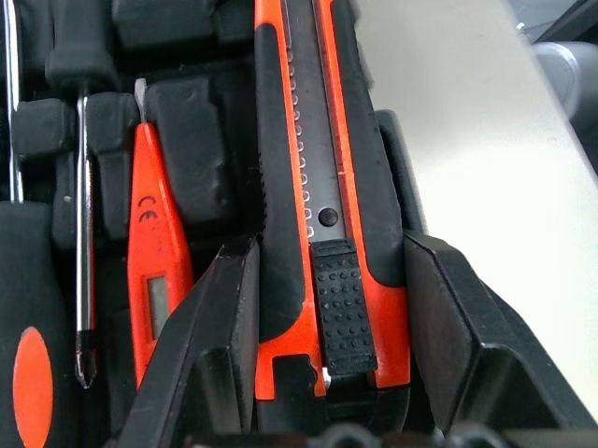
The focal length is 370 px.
Operator: Relative to the camera, is the point at (156, 85) nearer than the slim orange screwdriver at (154, 271)?
Robot: No.
Operator: Camera-wise, the point at (273, 104) or the point at (413, 27), which is closer?
Robot: The point at (273, 104).
Operator: In this photo, does the point at (36, 127) lie less than 170 mm from the point the shot was taken from?
Robot: Yes.
Operator: Estimate depth: the point at (85, 134). No need to be exact.
Robot: 114 mm.
